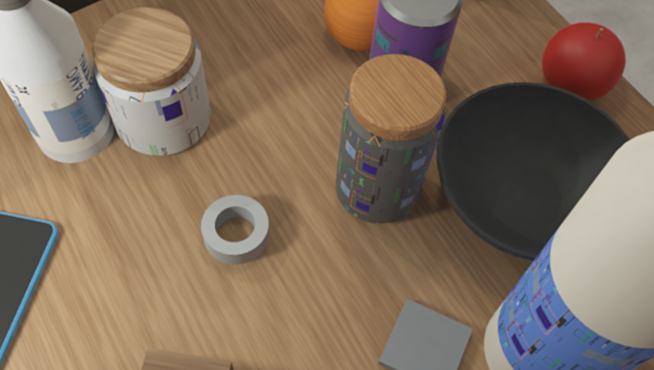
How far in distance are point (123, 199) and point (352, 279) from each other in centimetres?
20.1

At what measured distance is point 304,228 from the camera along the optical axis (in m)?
0.56

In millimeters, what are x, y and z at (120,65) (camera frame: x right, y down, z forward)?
(-154, -89, 513)

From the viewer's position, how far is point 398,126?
0.45 meters

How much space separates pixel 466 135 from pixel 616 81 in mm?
147

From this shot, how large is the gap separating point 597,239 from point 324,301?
252 mm

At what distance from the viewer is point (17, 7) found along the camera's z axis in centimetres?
45.5

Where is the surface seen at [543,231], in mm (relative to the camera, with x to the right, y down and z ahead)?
(180, 39, 568)

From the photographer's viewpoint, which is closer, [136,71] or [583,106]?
[136,71]

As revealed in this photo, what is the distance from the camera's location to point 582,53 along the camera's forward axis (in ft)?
1.94

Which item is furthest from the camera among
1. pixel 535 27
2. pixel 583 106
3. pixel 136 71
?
pixel 535 27

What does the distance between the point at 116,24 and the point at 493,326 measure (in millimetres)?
365

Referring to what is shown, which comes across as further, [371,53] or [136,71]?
[371,53]

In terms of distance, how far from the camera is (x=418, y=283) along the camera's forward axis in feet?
1.79

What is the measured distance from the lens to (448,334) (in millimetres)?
517

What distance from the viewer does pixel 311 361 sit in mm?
510

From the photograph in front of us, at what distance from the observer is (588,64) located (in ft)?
1.94

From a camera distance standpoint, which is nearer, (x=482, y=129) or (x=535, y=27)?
(x=482, y=129)

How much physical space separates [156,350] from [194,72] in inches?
8.33

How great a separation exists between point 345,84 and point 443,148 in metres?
0.13

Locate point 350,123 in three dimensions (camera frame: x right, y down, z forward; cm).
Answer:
(1.6, -4.3, 47.5)

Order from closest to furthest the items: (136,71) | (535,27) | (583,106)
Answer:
(136,71)
(583,106)
(535,27)

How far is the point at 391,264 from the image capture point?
21.72 inches
